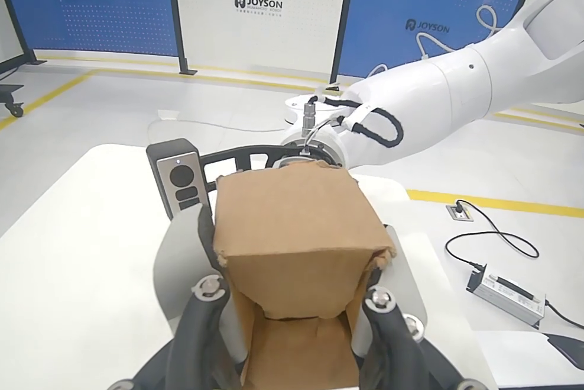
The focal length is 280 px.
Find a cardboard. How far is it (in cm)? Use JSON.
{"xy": [300, 239], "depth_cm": 10.6}
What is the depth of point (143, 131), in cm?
178.3
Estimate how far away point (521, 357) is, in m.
0.584
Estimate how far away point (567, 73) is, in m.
0.266
